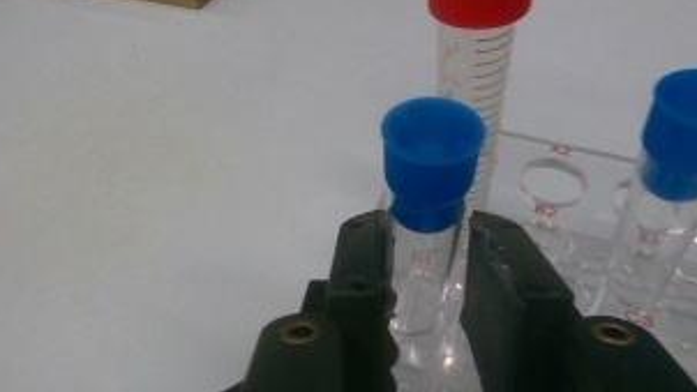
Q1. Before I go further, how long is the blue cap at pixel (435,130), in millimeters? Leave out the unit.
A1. 21

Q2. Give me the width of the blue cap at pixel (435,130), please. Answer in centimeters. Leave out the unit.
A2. 1.3

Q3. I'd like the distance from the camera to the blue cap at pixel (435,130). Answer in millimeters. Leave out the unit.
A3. 74

